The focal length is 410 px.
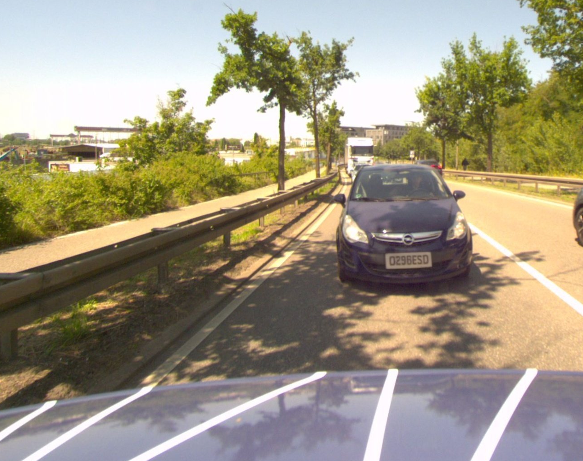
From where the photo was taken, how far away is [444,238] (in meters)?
4.59

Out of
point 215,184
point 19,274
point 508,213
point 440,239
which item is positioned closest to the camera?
point 440,239

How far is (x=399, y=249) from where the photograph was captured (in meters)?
4.54

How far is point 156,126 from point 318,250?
593 inches

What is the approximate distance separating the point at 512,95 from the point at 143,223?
838 inches

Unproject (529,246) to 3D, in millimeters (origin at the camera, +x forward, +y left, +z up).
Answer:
(6899, -4367, -360)

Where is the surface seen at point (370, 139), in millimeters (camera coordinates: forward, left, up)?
(40906, -8237, 9197)

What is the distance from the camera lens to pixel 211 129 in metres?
20.7

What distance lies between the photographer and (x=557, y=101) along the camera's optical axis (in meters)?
33.0

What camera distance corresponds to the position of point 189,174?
16.3m

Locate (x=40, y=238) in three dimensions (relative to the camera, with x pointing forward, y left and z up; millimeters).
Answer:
(8989, 4359, -36)

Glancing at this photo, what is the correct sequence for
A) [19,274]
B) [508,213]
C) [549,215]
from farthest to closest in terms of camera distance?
[508,213] > [549,215] > [19,274]

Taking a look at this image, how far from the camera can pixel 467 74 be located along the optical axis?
21.2 metres

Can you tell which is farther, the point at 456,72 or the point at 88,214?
the point at 456,72

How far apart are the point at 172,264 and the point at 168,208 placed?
8754 mm

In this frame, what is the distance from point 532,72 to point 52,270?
82.4 ft

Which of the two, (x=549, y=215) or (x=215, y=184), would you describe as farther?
(x=215, y=184)

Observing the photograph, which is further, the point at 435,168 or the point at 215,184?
the point at 435,168

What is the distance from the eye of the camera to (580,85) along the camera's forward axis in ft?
37.5

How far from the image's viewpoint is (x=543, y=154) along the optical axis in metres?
29.9

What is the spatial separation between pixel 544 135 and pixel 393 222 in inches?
1346

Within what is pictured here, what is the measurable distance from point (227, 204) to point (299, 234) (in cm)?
702

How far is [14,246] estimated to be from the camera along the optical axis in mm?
8536
